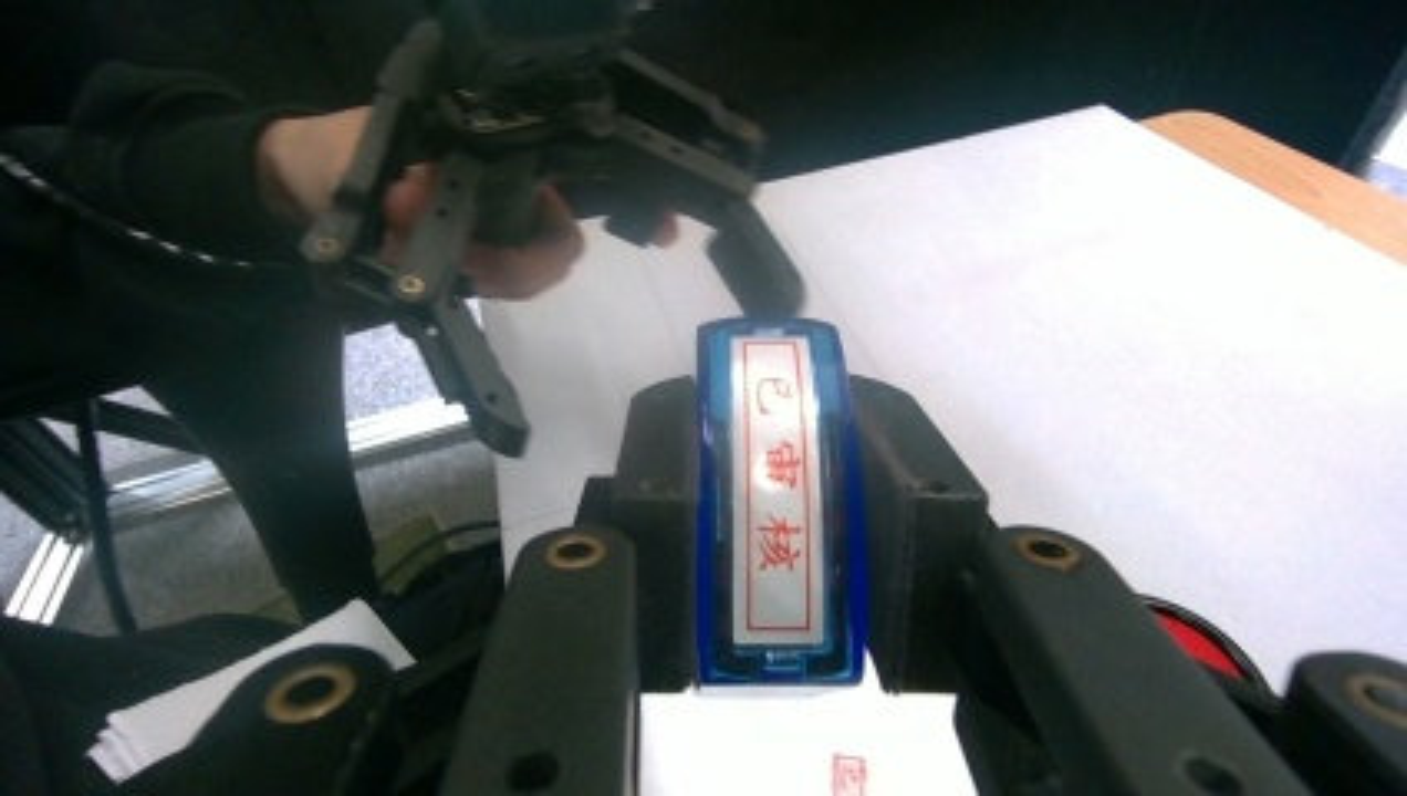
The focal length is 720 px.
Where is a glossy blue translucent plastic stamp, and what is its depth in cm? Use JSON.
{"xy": [778, 449], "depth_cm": 8.8}
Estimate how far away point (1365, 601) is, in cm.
26.3
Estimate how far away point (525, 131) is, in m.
0.20
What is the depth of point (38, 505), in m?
1.23
